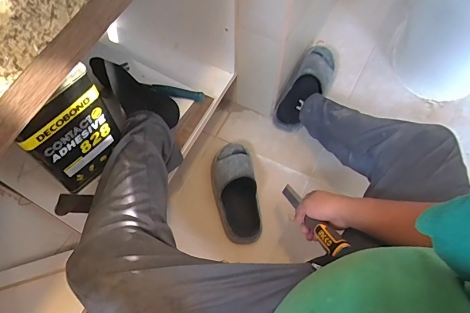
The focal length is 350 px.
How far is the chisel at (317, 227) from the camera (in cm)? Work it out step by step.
Opposite edges: (282, 190), (340, 252)
Physical size parallel to the image plane: about 16.5 cm
Apparent size = sqrt((340 - 282)^2 + (252 - 190)^2) = 85 px
Distance = focal length * physical size / apparent size = 350 * 16.5 / 85 = 67.9 cm
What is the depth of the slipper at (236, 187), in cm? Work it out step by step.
Opposite edges: (226, 144), (245, 244)
Physical size parallel to the image plane: about 26.6 cm
Apparent size = sqrt((245 - 226)^2 + (244 - 144)^2) = 102 px
Distance = focal length * physical size / apparent size = 350 * 26.6 / 102 = 91.3 cm
